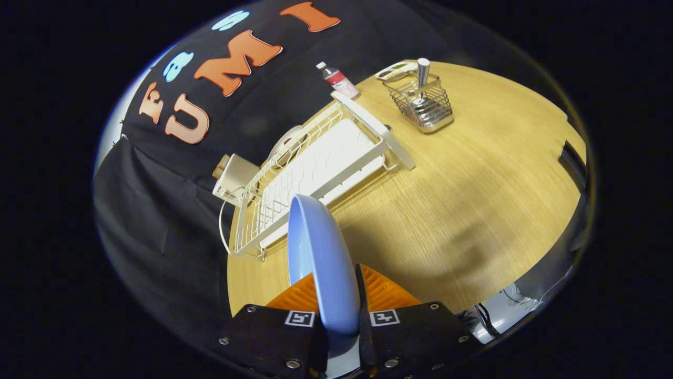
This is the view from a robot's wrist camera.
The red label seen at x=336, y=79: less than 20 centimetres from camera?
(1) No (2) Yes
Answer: (1)
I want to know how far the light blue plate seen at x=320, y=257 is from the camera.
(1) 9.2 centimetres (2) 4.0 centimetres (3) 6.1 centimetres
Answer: (1)
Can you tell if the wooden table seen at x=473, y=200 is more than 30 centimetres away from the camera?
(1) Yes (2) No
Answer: (2)
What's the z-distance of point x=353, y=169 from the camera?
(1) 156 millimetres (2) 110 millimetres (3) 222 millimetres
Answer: (3)
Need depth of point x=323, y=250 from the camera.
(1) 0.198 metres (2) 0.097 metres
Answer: (2)
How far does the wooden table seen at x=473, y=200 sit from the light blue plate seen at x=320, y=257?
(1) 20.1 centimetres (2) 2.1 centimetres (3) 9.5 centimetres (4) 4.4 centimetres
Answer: (1)
